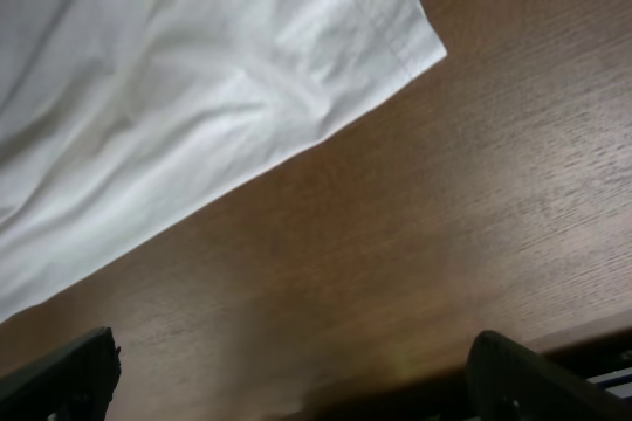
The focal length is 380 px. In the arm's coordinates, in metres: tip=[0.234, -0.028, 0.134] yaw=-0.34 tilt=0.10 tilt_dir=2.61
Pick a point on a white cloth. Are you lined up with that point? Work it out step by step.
White cloth: at (138, 101)
Going straight down, the gripper lands at: (317, 170)
Gap right in the picture ≈ -0.106 m
Gap up in the picture ≈ 0.039 m
Picture right, in the arm's axes = (cos(yaw), sin(yaw)) = (cos(-0.34), sin(-0.34)) = (0.943, -0.333)
Picture up, in the arm's axes = (-sin(yaw), cos(yaw)) = (0.333, 0.943)
Move = gap right · picture right + gap up · picture up = -0.106 · (0.943, -0.333) + 0.039 · (0.333, 0.943) = (-0.087, 0.072) m
Goal = tip + move = (0.234, -0.028) + (-0.087, 0.072) = (0.147, 0.044) m
Distance to move = √((-0.087)² + 0.072²) = 0.113 m
Lined up (within 0.02 m)? 0.113 ≥ 0.02, so no
